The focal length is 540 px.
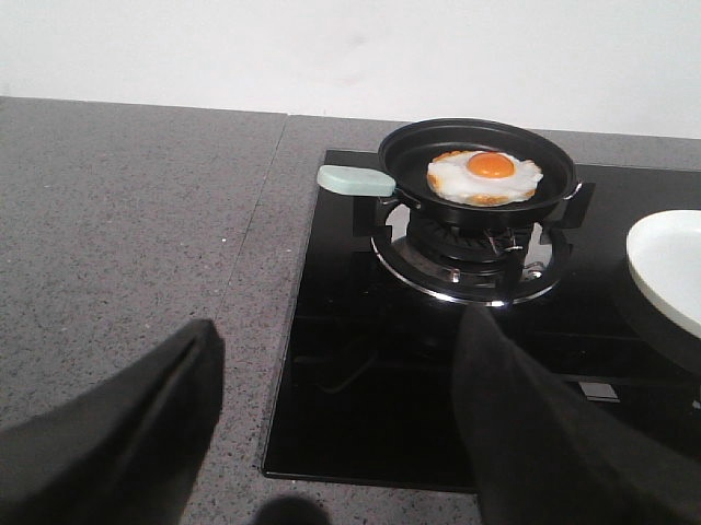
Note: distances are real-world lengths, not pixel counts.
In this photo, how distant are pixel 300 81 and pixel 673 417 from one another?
549 millimetres

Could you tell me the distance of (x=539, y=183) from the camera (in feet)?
1.52

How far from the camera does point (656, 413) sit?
0.36 m

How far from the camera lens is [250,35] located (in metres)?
0.67

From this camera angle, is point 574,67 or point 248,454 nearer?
point 248,454

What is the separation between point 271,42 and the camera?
67.3cm

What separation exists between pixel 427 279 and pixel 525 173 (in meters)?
0.13

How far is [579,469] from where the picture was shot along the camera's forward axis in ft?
0.24

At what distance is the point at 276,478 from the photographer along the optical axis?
0.32 metres

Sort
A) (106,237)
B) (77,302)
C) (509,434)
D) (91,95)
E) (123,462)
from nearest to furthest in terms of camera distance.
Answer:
(123,462) < (509,434) < (77,302) < (106,237) < (91,95)

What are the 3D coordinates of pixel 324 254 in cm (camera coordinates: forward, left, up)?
(48.7, 2.4, -1.5)

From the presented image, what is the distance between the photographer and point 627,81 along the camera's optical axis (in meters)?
0.68

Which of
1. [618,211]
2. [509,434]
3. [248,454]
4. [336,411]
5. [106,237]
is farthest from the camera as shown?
[618,211]

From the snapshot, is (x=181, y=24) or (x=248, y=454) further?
(x=181, y=24)

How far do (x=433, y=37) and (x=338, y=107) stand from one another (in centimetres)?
15.0

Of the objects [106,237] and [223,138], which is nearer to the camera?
[106,237]

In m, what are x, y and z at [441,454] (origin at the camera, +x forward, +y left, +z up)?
(0.333, -0.056, -0.134)

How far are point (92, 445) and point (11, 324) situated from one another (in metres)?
0.41

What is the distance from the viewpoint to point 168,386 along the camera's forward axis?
0.09 metres

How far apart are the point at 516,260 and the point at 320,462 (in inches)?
9.32

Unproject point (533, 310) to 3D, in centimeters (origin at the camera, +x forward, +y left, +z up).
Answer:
(43.6, -14.8, -5.8)

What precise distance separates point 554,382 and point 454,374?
37 millimetres

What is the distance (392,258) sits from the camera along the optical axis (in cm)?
46.6
